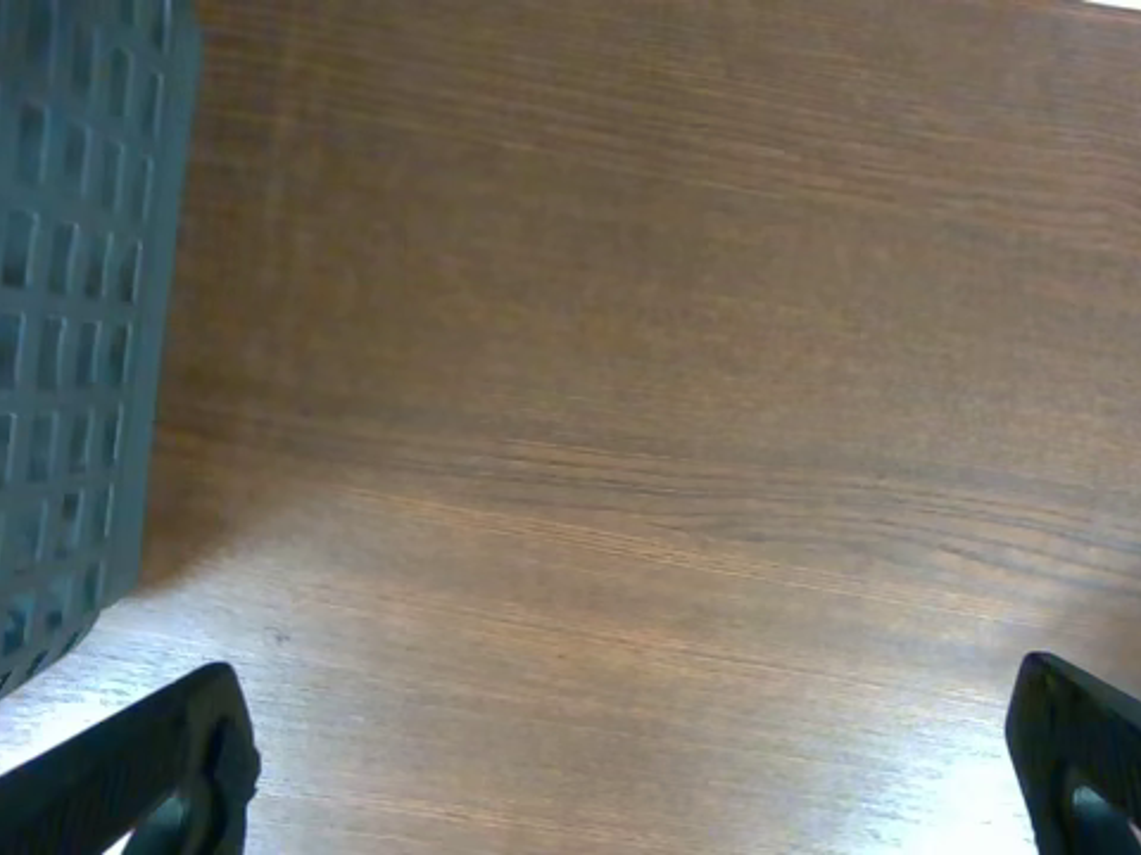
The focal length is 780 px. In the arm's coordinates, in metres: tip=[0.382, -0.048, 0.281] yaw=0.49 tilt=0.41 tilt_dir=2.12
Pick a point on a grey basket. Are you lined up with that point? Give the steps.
Grey basket: at (32, 91)
Where the gripper would land: (648, 472)
Offset right in the image ≈ -0.215 m
Offset up in the image ≈ 0.142 m
Image right, in the arm's axes = (cos(yaw), sin(yaw)) = (cos(0.49), sin(0.49)) = (0.882, 0.471)
Image up, in the arm's axes = (-sin(yaw), cos(yaw)) = (-0.471, 0.882)
Move = offset right × image right + offset up × image up = -0.215 × (0.882, 0.471) + 0.142 × (-0.471, 0.882) = (-0.257, 0.024) m
Goal = tip + move = (0.382, -0.048) + (-0.257, 0.024) = (0.125, -0.024) m
Length of the move = √((-0.257)² + 0.024²) = 0.258 m
Lined up (within 0.02 m)? 0.258 ≥ 0.02, so no
